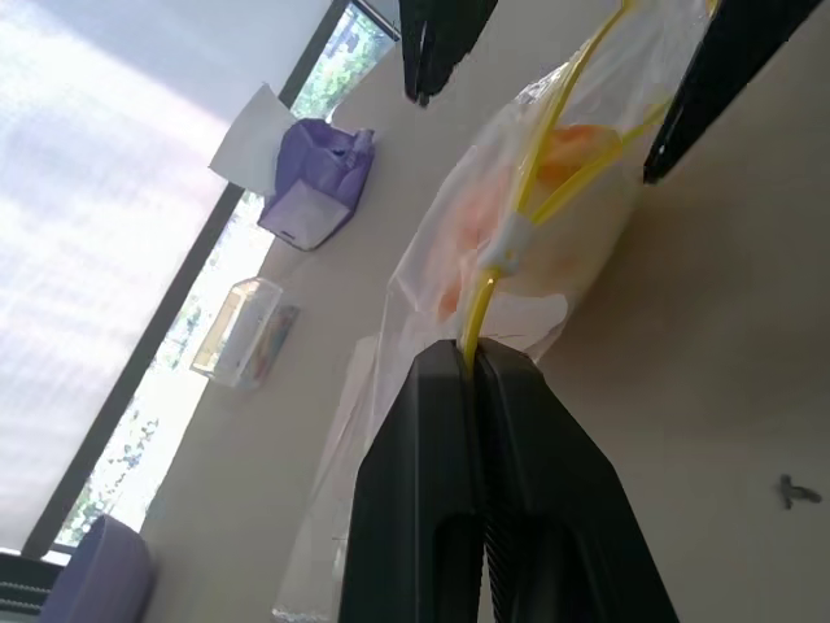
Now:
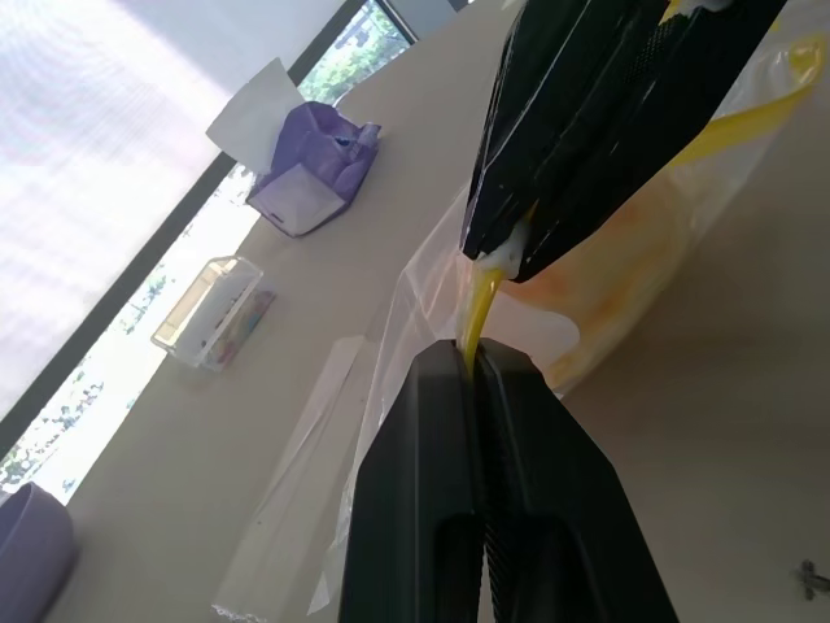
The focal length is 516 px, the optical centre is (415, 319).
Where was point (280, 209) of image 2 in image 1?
[290, 226]
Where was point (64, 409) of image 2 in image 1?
[126, 448]
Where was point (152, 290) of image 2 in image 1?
[189, 322]
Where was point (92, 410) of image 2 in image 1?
[152, 445]
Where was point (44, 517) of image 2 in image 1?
[120, 548]
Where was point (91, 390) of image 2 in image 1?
[148, 426]
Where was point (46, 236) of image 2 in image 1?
[82, 287]
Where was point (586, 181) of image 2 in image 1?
moved
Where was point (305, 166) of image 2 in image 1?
[306, 182]
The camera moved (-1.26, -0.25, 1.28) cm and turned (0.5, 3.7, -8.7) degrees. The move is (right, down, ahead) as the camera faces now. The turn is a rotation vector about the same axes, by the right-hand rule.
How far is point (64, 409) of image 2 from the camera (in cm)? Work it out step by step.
Same point in image 1: (126, 448)
Lens distortion: small
With the camera's turn undone = (126, 448) rotated by (-0.5, -3.7, 8.7) degrees = (62, 408)
Shift in x = 62 - 64 = -2 px, too small to triangulate
Depth by eye ≈ 74.3 cm
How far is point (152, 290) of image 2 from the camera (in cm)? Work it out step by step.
Same point in image 1: (189, 322)
Lens distortion: small
With the camera's turn undone = (189, 322) rotated by (-0.5, -3.7, 8.7) degrees = (150, 289)
Shift in x = 150 - 152 = -2 px, too small to triangulate
Depth by eye ≈ 80.3 cm
